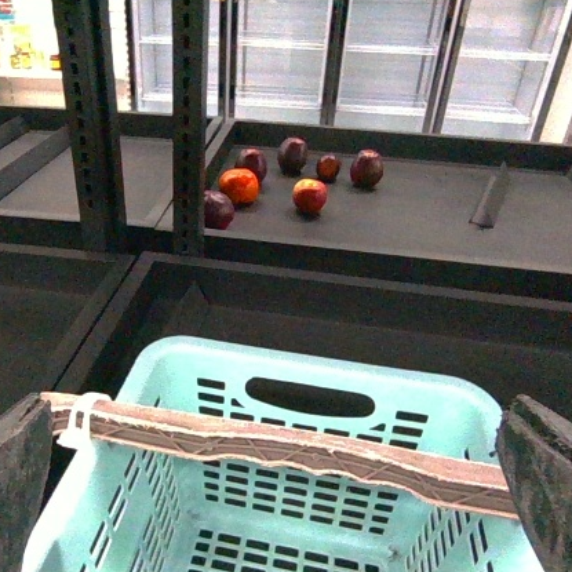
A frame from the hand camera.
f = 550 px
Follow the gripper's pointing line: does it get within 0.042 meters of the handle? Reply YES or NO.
NO
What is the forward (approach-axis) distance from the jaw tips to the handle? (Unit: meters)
approximately 0.093 meters
